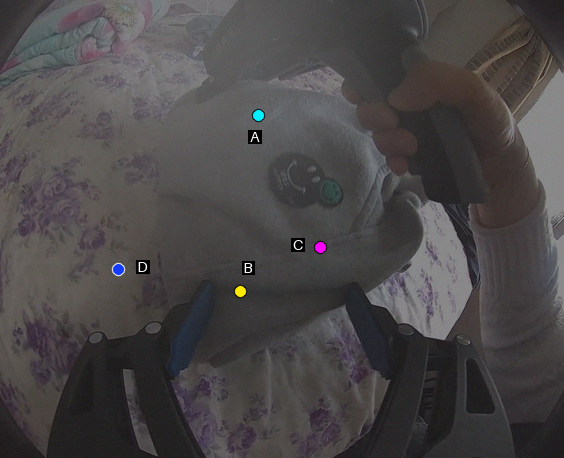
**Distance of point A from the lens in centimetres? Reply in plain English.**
Point A sits about 13.4 cm away.

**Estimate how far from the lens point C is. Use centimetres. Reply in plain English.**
It's roughly 12.7 cm from the lens.

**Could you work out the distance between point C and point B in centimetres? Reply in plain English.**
About 5.3 cm apart.

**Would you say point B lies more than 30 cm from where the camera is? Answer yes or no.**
no

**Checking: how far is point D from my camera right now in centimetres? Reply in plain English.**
I'd say 10.4 cm.

